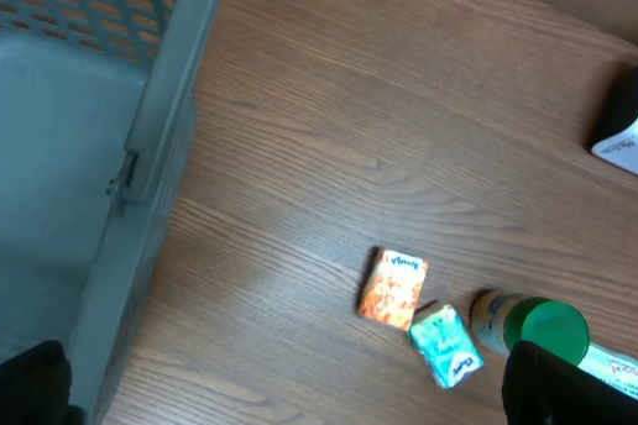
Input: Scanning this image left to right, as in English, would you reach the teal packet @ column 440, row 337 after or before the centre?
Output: After
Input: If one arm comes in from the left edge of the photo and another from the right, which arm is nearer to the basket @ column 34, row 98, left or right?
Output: Left
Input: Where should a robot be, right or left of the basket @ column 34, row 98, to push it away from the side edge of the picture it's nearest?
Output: Left
